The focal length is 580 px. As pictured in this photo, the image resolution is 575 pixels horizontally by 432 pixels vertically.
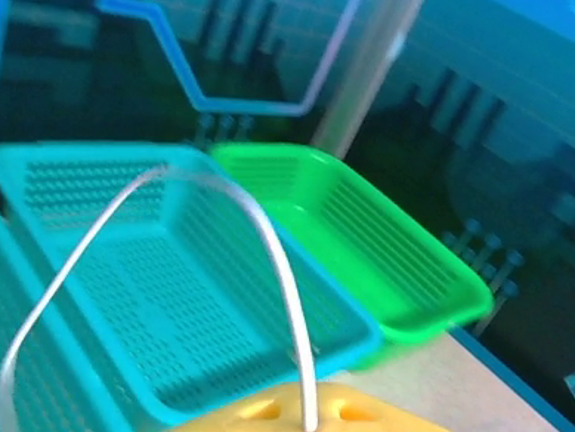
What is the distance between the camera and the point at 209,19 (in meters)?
0.666

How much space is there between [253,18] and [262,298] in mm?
343

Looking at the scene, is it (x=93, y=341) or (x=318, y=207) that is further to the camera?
(x=318, y=207)

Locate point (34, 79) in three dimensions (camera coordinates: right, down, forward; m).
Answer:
(-0.249, -0.135, 0.569)

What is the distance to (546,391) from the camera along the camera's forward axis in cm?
77.7

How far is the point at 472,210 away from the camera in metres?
0.822

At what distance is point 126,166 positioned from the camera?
0.659 meters

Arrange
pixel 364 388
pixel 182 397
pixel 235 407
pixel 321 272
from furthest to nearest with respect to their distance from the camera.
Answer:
pixel 364 388 > pixel 321 272 > pixel 182 397 > pixel 235 407

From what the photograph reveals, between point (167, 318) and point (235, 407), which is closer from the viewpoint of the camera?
point (235, 407)

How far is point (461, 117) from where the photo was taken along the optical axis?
817 mm

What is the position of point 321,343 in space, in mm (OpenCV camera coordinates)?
(35, 128, 581)

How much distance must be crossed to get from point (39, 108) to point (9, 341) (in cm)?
26.5

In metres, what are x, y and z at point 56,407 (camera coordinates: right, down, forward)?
(-0.153, 0.127, 0.388)

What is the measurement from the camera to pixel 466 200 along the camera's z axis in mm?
828

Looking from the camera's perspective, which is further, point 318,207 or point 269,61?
point 318,207

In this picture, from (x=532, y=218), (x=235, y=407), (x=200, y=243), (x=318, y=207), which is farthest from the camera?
(x=318, y=207)

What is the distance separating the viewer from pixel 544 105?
2.424ft

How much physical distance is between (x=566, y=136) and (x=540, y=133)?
1.35 inches

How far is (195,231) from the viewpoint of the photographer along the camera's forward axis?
27.78 inches

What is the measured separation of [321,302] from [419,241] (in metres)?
0.268

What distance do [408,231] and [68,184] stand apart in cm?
45.6

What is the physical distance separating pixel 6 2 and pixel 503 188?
0.634 meters

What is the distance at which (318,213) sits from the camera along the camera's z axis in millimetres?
911
